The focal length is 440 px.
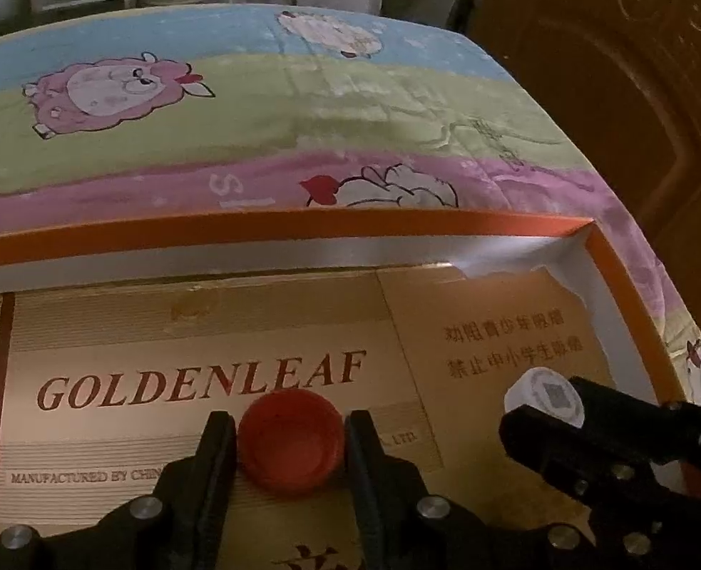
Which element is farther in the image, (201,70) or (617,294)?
(201,70)

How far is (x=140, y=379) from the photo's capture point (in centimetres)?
12.7

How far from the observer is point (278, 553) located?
0.105 m

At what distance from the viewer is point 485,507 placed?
0.418ft

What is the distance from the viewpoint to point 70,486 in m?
0.100

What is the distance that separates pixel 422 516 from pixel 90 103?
0.269 meters

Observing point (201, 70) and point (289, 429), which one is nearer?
point (289, 429)

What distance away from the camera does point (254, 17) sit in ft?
1.092

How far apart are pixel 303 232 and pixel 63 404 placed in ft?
0.330

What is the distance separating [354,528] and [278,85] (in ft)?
0.824

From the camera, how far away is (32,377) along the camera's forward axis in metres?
0.115

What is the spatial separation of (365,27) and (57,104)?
28.6 cm

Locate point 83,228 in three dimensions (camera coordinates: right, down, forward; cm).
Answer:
(-8.5, -1.9, 12.1)

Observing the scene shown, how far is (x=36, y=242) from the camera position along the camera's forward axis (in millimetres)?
118

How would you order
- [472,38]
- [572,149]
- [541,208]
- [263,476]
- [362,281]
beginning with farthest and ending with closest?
1. [472,38]
2. [572,149]
3. [541,208]
4. [362,281]
5. [263,476]

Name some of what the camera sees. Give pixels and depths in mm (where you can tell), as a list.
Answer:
- wooden door [691, 63]
- red bottle cap [289, 441]: 115 mm
- striped cartoon-sheep cloth [227, 113]: 228 mm
- white cap [541, 394]: 137 mm
- orange-rimmed box [242, 234]: 144 mm

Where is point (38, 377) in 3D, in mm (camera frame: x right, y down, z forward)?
(-102, 30, 116)

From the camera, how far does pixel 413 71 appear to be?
0.323 metres
